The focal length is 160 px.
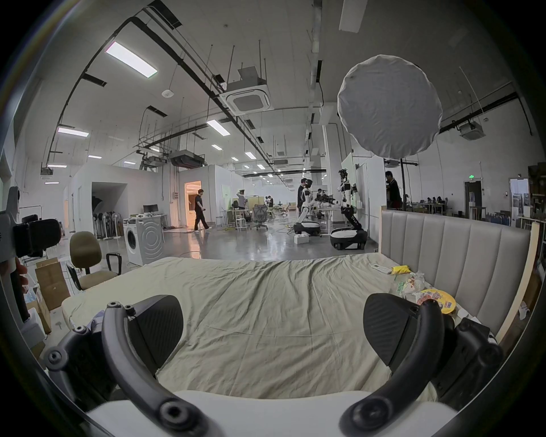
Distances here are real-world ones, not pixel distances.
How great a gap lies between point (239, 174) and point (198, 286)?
780.3cm

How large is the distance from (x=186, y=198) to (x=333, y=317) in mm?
8408

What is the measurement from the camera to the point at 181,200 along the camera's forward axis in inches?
291.00

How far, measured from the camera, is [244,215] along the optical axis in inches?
257.87

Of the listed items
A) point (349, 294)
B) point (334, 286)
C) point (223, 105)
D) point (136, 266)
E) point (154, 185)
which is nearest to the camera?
point (349, 294)

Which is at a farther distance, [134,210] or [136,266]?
[134,210]

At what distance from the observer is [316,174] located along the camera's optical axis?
7326 millimetres

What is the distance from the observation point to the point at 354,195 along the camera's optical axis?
114.83 inches

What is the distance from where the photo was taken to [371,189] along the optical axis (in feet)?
9.84

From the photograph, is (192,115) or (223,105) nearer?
(223,105)

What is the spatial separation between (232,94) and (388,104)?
3110 mm

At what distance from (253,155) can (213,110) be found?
3014mm

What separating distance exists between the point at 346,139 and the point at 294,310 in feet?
22.28

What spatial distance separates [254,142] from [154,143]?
4764mm

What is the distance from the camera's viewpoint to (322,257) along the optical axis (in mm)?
2543

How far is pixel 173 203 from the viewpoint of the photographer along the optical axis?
7038 mm

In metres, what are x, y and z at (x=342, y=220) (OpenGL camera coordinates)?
(2.371, -0.047, -5.229)

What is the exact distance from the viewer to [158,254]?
2.46 meters

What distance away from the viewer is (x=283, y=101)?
5510 mm

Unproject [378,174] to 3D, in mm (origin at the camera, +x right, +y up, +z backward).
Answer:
(1968, 834, -2549)

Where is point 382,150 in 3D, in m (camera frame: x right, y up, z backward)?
(0.890, 0.559, -1.050)

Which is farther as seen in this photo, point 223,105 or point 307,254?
point 223,105

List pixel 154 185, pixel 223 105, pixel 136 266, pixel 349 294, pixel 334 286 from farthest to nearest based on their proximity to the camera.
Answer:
pixel 154 185 → pixel 223 105 → pixel 136 266 → pixel 334 286 → pixel 349 294
